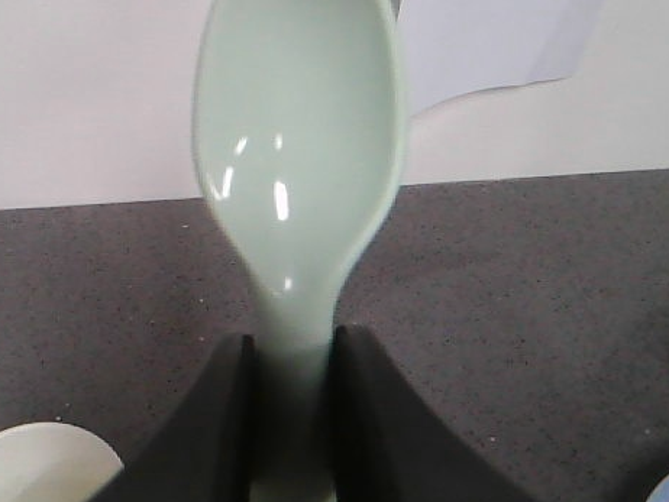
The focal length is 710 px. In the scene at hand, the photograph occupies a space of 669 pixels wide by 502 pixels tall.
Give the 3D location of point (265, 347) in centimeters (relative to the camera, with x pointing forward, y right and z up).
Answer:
(11.3, -1.1, -1.5)

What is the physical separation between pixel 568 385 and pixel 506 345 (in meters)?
0.049

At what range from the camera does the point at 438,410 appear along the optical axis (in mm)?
499

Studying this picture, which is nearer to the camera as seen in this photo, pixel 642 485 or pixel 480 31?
pixel 642 485

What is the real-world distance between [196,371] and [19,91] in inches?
9.47

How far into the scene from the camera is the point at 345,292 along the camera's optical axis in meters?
0.559

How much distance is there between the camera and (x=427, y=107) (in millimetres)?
546

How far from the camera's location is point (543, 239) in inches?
24.66

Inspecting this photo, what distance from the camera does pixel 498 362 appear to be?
532 mm

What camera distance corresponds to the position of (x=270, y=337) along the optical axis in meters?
0.113

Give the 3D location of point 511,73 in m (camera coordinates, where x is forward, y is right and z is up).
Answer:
(0.570, 0.141, 0.142)

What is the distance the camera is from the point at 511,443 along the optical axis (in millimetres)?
488

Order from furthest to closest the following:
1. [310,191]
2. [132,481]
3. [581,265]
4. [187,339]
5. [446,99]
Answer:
[581,265]
[446,99]
[187,339]
[310,191]
[132,481]

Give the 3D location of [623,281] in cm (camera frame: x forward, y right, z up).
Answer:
(60.4, 23.5, -2.4)

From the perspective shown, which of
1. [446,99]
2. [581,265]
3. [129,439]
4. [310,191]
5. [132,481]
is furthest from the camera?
[581,265]

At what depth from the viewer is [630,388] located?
1.742ft

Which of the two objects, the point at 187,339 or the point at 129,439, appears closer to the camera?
the point at 129,439

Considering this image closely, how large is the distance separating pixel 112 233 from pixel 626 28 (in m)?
0.448

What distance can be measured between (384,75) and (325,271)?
0.038 m

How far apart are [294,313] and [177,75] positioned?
447 mm

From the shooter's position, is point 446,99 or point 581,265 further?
point 581,265

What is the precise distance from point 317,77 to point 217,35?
0.064 ft

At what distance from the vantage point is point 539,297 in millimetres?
580
